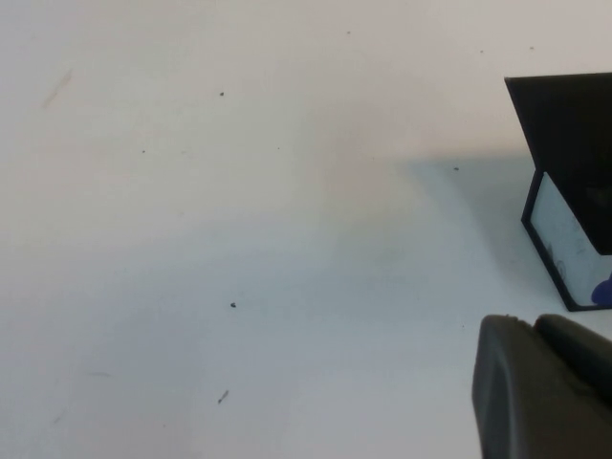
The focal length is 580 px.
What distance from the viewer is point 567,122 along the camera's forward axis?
0.978 feet

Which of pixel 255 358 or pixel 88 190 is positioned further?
pixel 88 190

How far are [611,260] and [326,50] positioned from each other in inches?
12.25

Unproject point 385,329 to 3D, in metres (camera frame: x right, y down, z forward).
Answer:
(0.039, 0.041, 0.270)

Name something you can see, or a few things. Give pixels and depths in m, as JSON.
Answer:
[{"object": "case", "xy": [566, 153], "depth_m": 0.287}]

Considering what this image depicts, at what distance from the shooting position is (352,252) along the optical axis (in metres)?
0.31

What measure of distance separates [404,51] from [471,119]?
0.371 feet

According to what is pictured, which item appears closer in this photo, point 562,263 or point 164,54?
point 562,263

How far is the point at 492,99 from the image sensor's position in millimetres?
421

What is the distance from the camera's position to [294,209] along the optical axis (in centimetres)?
33.5

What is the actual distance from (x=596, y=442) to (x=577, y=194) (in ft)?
0.74

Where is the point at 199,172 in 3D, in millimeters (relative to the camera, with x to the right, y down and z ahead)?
(-65, -44, 365)

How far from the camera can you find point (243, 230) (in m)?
0.32

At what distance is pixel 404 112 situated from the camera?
0.41m

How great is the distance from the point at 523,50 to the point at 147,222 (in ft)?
1.11

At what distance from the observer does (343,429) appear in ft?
0.76

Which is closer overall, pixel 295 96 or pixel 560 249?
pixel 560 249

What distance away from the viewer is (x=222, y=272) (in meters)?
0.30
